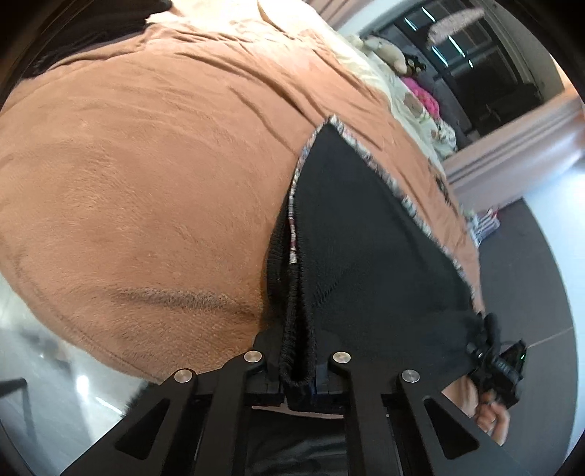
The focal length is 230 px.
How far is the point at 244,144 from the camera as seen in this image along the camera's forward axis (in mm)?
164

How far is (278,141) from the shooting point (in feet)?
0.639

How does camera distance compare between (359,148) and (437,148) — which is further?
(437,148)

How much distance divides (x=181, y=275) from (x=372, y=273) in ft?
0.504

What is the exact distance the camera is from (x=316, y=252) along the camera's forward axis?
158mm

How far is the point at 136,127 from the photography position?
0.106 meters

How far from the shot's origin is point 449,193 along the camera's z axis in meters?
0.834

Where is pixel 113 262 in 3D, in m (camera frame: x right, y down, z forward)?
(-0.083, 0.004, 0.079)

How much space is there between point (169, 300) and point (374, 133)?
0.520 metres

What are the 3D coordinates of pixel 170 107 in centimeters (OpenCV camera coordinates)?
(-9.8, -11.5, 13.0)

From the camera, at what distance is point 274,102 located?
0.223 m

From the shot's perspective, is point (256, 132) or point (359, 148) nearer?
point (256, 132)

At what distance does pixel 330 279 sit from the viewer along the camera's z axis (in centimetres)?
15.8

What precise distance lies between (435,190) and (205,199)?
0.736m

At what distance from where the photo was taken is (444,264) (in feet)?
0.987

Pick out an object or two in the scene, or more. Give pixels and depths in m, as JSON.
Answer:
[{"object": "brown blanket", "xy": [146, 165], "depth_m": 0.105}]

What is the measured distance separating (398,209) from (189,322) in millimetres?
270

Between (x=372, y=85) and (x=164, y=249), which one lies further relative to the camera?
(x=372, y=85)
